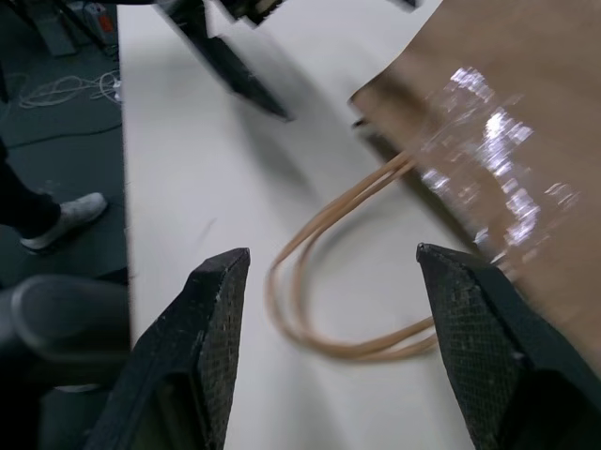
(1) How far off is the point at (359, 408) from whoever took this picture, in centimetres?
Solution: 14 centimetres.
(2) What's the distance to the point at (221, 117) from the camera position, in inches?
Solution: 11 inches.
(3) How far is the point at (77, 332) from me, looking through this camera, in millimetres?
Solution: 333 millimetres.
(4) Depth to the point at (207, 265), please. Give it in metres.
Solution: 0.08 metres.
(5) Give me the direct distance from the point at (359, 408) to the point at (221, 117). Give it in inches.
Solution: 8 inches.
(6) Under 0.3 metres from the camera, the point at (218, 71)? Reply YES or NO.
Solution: YES.
